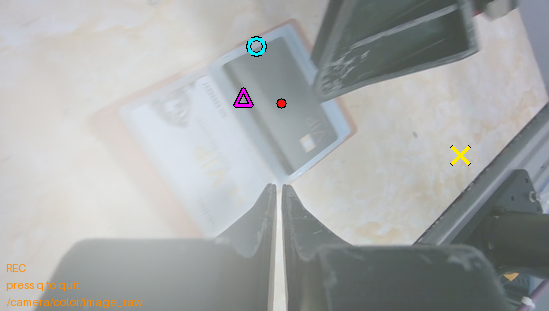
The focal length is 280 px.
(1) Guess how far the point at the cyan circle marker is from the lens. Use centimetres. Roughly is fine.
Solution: Approx. 19 centimetres
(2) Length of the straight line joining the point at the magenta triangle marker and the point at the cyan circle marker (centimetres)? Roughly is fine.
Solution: Approx. 4 centimetres
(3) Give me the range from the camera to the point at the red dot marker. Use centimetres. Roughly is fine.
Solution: Approx. 20 centimetres
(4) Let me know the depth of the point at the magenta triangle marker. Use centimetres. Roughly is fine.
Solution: Approx. 18 centimetres
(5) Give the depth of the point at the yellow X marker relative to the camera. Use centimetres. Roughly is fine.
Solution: Approx. 30 centimetres
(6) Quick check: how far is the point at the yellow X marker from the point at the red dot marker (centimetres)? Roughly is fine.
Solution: Approx. 22 centimetres
